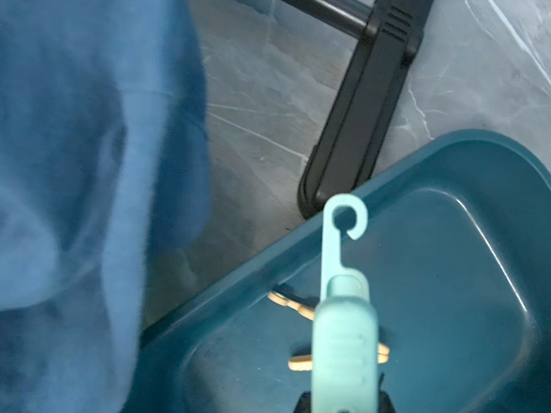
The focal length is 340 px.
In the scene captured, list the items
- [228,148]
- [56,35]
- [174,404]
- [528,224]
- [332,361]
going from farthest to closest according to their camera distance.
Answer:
[228,148]
[174,404]
[528,224]
[56,35]
[332,361]

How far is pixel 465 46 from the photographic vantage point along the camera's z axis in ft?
0.789

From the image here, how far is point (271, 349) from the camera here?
21.1 cm

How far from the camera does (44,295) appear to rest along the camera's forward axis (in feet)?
0.353

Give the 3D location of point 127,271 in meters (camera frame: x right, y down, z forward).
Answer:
(-0.039, 0.017, 0.104)

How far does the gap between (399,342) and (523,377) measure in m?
0.085

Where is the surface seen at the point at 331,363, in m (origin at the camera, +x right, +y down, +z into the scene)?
(0.012, 0.030, 0.068)

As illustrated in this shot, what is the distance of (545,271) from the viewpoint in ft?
0.593

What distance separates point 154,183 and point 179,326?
8.2cm

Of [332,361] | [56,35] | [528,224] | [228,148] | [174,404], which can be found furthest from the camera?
[228,148]

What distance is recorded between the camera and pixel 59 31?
0.094 m

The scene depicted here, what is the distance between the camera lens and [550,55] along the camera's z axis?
0.239m

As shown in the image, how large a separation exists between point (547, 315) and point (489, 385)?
5.8 centimetres

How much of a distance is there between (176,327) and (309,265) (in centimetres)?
8.8

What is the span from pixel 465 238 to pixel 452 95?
99 mm

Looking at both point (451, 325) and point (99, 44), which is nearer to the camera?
point (99, 44)

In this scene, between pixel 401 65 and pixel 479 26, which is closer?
pixel 401 65

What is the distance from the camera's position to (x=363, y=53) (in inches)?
8.33

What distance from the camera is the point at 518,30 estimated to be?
24.2cm

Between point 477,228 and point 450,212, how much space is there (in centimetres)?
2.2

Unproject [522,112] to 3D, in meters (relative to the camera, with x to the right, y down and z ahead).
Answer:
(0.190, -0.068, 0.233)

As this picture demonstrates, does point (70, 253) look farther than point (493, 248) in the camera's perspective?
No

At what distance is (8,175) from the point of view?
0.305 feet
